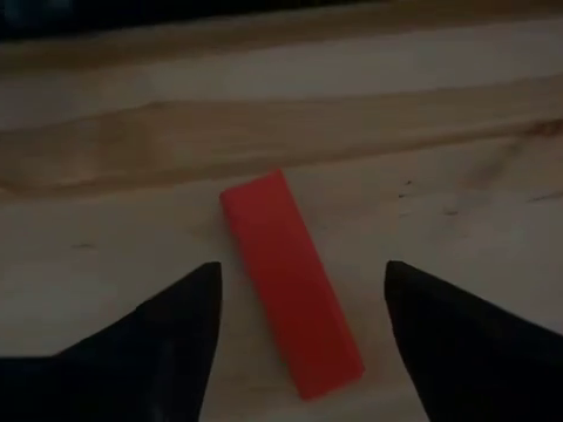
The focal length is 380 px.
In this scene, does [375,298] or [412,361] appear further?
[375,298]

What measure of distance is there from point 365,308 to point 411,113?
0.082 m

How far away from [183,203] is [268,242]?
3.6cm

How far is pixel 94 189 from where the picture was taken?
143 millimetres

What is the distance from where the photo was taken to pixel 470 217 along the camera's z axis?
0.153 metres

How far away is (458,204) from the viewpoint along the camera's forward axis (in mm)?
154

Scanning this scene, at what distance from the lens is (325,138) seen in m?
0.154

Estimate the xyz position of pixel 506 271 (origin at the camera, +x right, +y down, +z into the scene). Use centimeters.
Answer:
(8.8, 2.4, 15.1)

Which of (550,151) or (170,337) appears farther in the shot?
(550,151)

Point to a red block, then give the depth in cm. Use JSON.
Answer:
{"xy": [291, 281], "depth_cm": 13.7}

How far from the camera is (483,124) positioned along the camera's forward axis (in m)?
0.160

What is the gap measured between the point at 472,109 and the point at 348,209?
69 millimetres

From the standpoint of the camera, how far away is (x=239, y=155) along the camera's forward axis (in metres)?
0.150

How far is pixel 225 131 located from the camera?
15.1 centimetres

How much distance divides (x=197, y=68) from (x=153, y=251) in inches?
2.99

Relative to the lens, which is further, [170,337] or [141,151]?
[141,151]

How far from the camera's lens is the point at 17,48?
0.150 metres

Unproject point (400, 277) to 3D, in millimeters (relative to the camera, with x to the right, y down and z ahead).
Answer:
(30, 17, 95)
